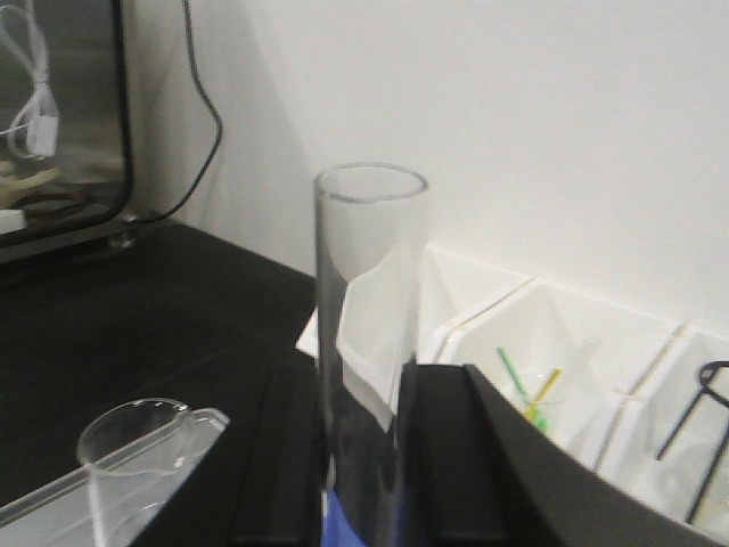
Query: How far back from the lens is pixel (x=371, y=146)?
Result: 31.0 inches
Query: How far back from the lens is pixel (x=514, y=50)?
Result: 24.6 inches
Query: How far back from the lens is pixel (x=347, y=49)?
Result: 30.6 inches
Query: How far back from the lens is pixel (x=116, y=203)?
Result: 37.8 inches
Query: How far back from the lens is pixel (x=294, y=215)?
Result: 36.5 inches
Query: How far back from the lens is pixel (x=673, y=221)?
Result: 22.0 inches
